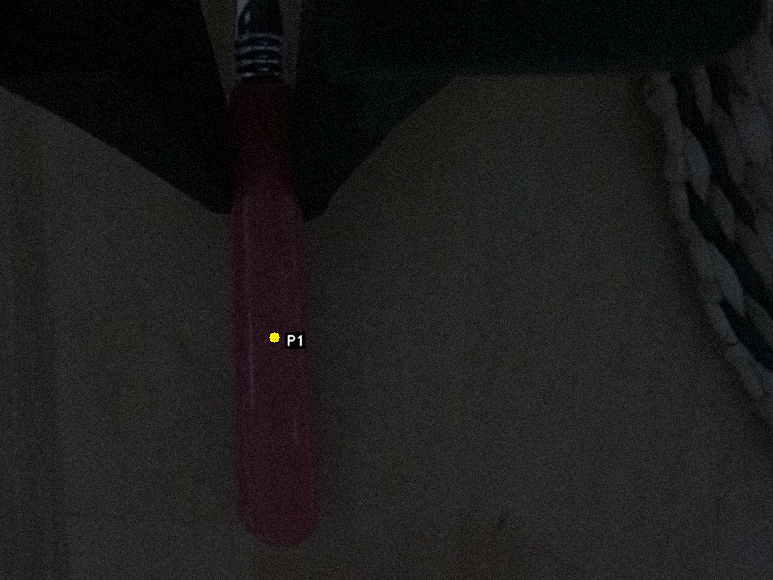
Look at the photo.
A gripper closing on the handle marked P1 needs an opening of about 0.5 inches.
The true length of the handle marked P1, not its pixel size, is 3.5 inches.
